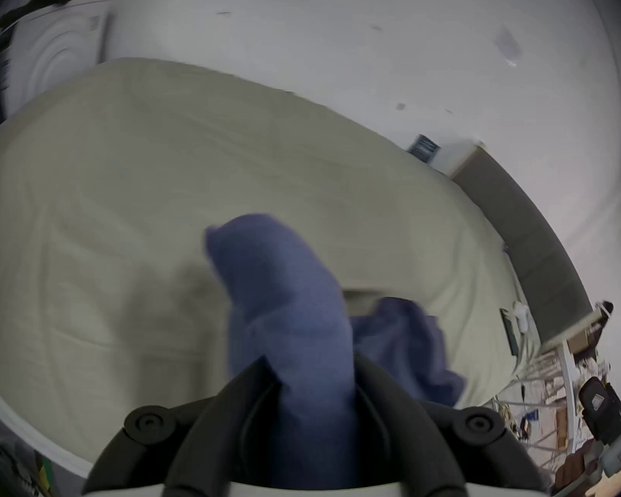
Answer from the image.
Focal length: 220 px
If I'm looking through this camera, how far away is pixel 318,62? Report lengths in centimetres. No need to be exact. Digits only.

74

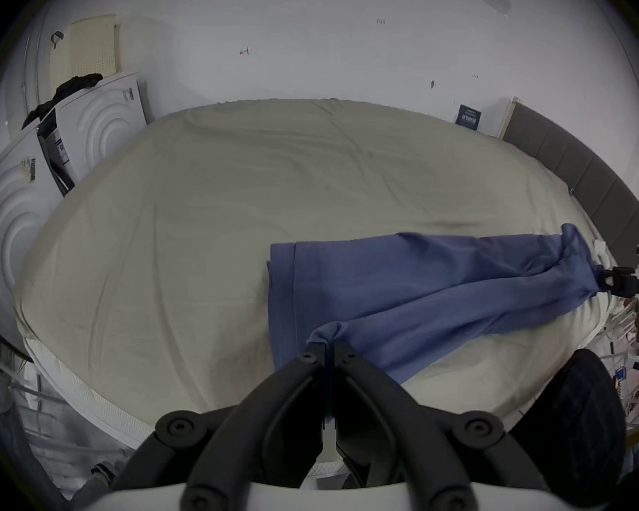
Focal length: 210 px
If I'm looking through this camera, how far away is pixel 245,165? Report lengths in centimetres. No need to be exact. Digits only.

31

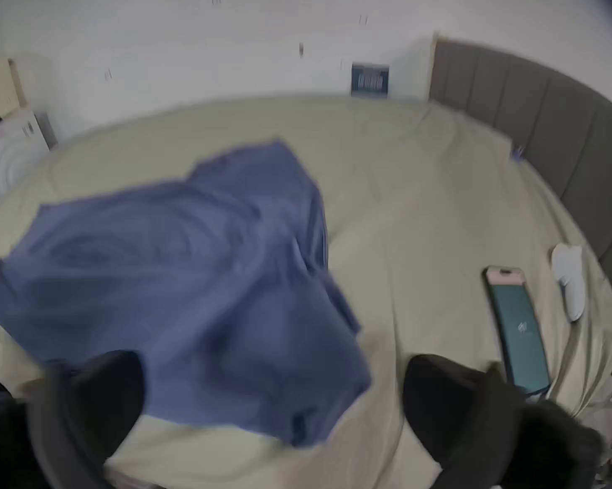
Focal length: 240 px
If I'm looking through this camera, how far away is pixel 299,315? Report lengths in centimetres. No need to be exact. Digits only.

21

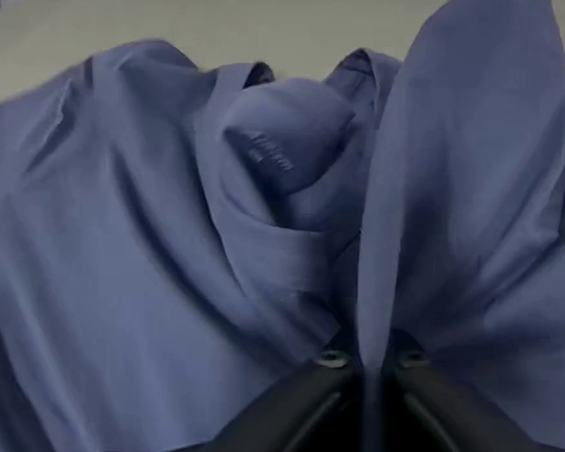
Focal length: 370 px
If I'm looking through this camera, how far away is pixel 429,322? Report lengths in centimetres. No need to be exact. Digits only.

10

